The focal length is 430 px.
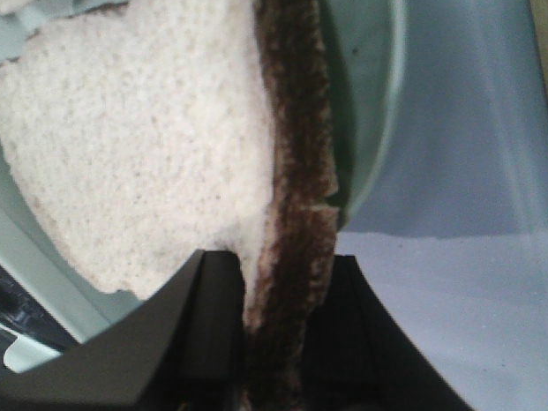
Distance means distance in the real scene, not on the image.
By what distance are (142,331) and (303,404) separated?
32 millimetres

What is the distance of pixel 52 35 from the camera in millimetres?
133

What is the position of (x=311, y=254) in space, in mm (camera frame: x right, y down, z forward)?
(7, 10, 87)

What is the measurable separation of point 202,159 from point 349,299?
53 mm

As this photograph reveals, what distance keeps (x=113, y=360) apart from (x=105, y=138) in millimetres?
88

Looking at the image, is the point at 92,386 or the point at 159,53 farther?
the point at 159,53

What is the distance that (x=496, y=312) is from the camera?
0.480 feet

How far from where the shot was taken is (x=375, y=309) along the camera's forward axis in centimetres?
9.2

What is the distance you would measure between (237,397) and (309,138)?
0.05 m

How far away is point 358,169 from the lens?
0.439ft

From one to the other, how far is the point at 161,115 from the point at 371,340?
0.08 metres

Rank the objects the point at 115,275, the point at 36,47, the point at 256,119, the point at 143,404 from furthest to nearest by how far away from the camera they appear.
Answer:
the point at 115,275 → the point at 36,47 → the point at 256,119 → the point at 143,404

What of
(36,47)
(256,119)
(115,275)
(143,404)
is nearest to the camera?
(143,404)

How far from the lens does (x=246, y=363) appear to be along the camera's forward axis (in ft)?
0.31

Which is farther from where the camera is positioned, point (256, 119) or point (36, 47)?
point (36, 47)

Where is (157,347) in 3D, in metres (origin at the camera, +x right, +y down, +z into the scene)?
(-0.020, 0.024, 0.076)

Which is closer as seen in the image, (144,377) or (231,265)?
(144,377)

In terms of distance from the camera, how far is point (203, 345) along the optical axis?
8.2 centimetres

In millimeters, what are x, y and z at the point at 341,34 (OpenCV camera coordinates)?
(17, -43, 108)

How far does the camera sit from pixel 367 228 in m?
0.15

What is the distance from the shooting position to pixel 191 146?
119 millimetres

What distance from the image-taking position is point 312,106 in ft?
0.27

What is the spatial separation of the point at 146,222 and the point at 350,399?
9.6 centimetres
